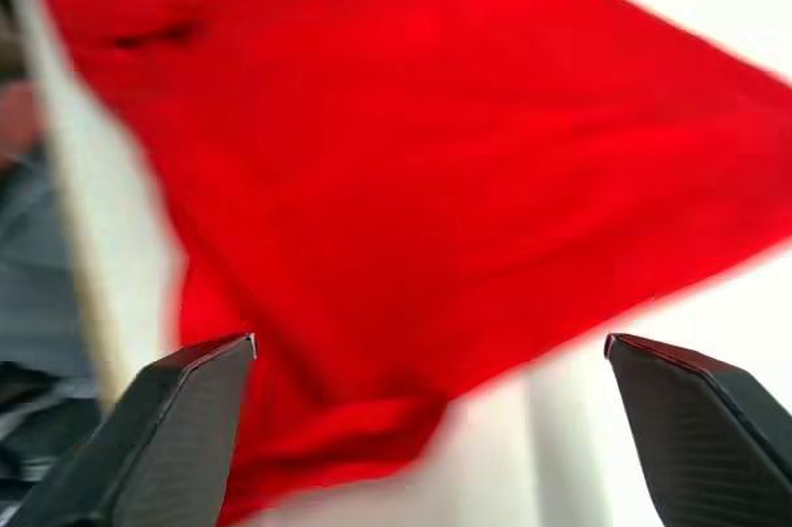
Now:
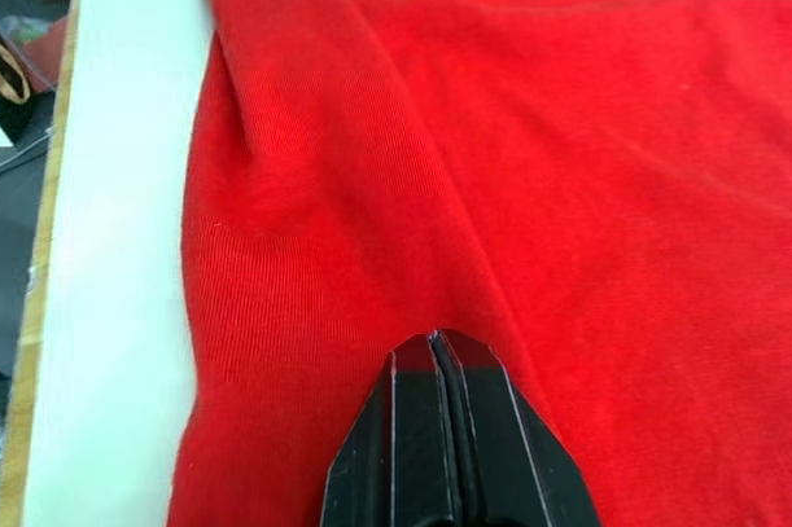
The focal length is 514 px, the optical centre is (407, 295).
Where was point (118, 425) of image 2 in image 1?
[130, 286]
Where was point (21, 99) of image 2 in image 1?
out of view
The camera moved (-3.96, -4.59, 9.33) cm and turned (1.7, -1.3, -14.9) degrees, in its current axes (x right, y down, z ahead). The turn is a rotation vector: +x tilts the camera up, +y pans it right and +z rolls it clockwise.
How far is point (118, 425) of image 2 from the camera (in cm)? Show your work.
Match in image 1: (130, 286)
Lens distortion: small
With the camera's turn undone = (130, 286) rotated by (-1.7, 1.3, 14.9) degrees = (155, 233)
Disparity in y = 233 - 425 = -192 px
Pixels from centre = 233 - 295 = -62 px
Depth = (focal length · move down - pixels from centre · move ahead) / disparity = (514 · (-4.59) - (-62) · 9.33) / (-192) = (-2359.26 - (-578.46)) / (-192) = -1780.8 / (-192) = 9.3 cm
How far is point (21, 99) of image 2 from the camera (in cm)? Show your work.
Match in image 1: out of view, so can't triangulate
Depth ≈ 116.6 cm
